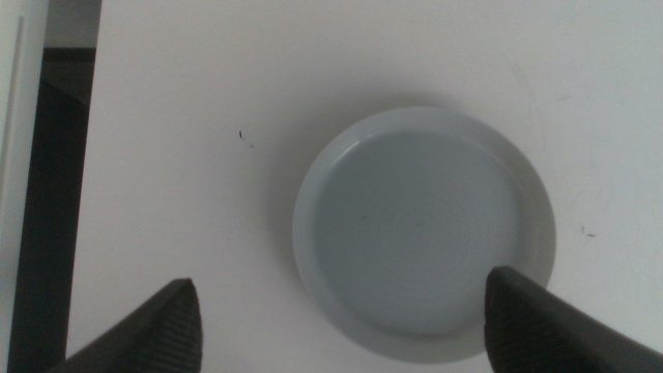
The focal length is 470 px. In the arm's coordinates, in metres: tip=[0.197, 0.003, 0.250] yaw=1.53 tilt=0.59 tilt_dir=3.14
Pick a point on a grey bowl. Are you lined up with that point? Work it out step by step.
Grey bowl: pixel (424, 233)
Spot straight below the gripper: (352, 291)
Gap right in the picture ≈ 0.053 m
Gap up in the picture ≈ 0.039 m
Picture right, in the arm's axes = (cos(yaw), sin(yaw)) = (cos(1.53), sin(1.53)) = (0.041, 0.999)
Picture up, in the arm's axes = (-sin(yaw), cos(yaw)) = (-0.999, 0.041)
Move = gap right × picture right + gap up × picture up = 0.053 × (0.041, 0.999) + 0.039 × (-0.999, 0.041) = (-0.037, 0.055) m
New position = tip + move = (0.197, 0.003) + (-0.037, 0.055) = (0.160, 0.058) m
Length of the move = √((-0.037)² + 0.055²) = 0.066 m
Lined up (within 0.02 m)? 0.066 ≥ 0.02, so no
